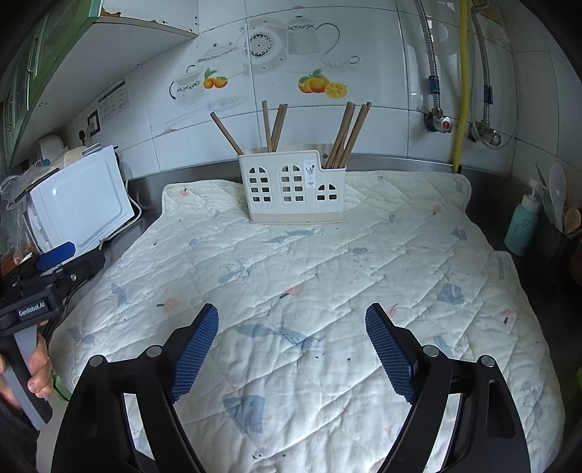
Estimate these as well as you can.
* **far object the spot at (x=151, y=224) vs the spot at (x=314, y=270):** spot at (x=151, y=224)
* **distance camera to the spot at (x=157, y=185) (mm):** 572
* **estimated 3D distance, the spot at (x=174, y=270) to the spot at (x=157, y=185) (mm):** 383
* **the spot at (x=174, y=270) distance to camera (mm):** 341
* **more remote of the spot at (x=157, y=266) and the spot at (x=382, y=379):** spot at (x=157, y=266)
